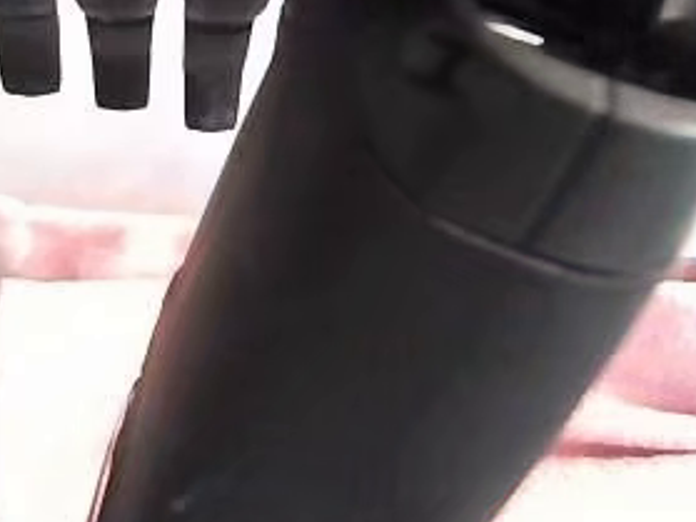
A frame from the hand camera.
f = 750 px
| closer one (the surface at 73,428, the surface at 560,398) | The surface at 560,398. |
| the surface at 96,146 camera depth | 394 mm. |
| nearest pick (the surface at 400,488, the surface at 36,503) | The surface at 400,488. |
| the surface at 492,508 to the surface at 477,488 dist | 5 mm. |
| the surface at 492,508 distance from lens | 77 mm. |
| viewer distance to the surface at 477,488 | 73 mm. |
